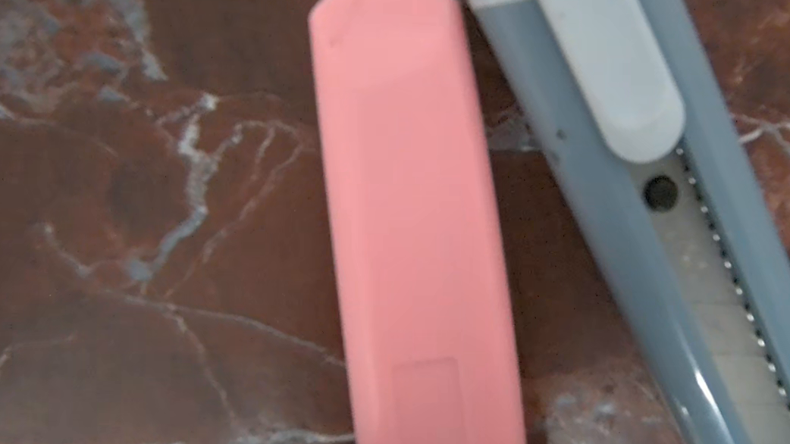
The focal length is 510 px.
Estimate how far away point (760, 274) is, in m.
0.081
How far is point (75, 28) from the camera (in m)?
0.082
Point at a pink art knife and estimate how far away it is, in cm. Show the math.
Pixel: (418, 220)
Opposite edges: (340, 319), (510, 298)
Apparent size = √((510 - 340)² + (319 - 298)²) = 171 px
True size ≈ 2.6 cm
Depth = focal length · true size / apparent size = 510 · 2.6 / 171 = 7.8 cm
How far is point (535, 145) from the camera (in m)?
0.088
